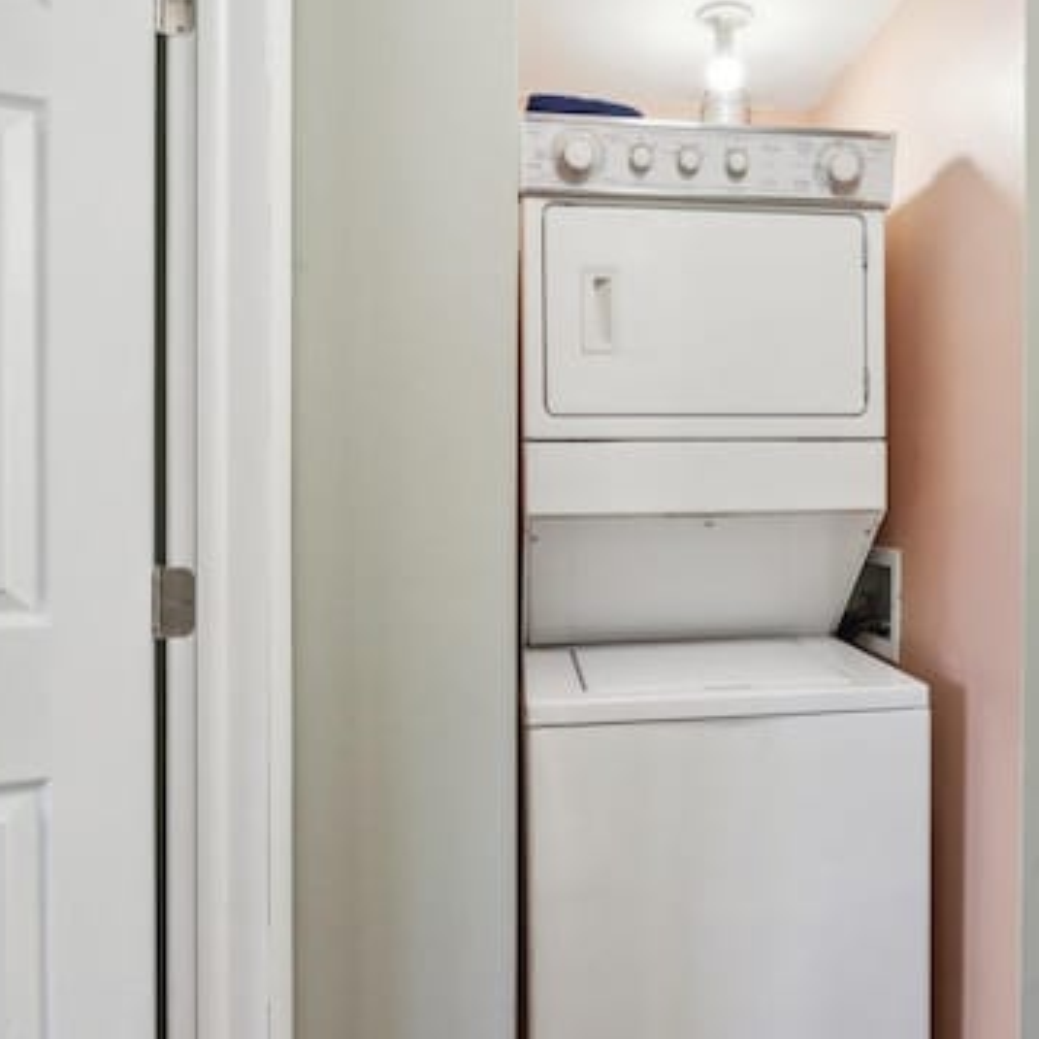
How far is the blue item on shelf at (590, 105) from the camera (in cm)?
194.6
